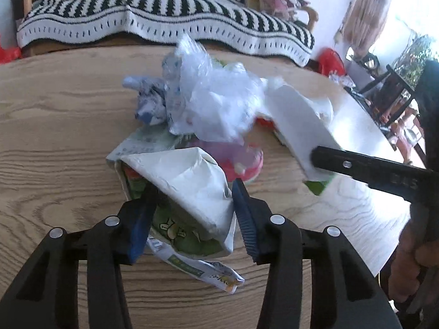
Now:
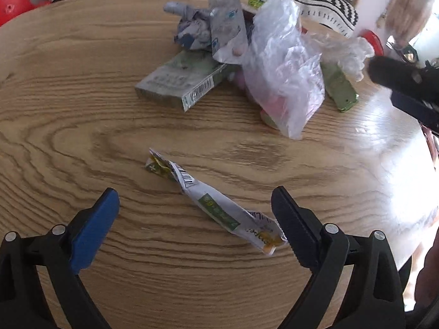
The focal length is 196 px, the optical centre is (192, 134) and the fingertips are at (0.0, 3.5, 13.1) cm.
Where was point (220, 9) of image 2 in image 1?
[171, 83]
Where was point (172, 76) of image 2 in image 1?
[138, 148]
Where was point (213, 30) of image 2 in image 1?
[167, 105]
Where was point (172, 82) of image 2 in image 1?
[139, 152]
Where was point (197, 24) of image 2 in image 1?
[153, 100]
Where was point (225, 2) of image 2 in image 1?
[175, 74]
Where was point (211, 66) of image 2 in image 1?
[170, 139]
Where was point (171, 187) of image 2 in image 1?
[145, 251]
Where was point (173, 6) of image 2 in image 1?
[131, 81]
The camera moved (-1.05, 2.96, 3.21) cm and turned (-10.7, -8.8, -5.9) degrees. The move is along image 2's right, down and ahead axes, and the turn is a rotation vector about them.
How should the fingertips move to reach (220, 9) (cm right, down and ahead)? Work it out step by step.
Match in image 1: (171, 83)
Lens distortion: too large to triangulate
Depth: about 15.9 cm
Right of the camera: about 2.7 cm
Down from the camera: about -12.0 cm
From the fingertips = (right, down, depth) - fingertips = (2.7, -12.0, 15.9) - (0.0, 3.5, 13.1) = (2.7, -15.5, 2.8) cm
Between the fingers? no
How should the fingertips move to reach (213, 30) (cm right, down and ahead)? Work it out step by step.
Match in image 1: (167, 105)
Lens distortion: too large to triangulate
Depth: about 15.5 cm
Right of the camera: about 1.8 cm
Down from the camera: about -9.3 cm
From the fingertips = (right, down, depth) - fingertips = (1.8, -9.3, 15.5) - (0.0, 3.5, 13.1) = (1.8, -12.8, 2.4) cm
Between the fingers? no
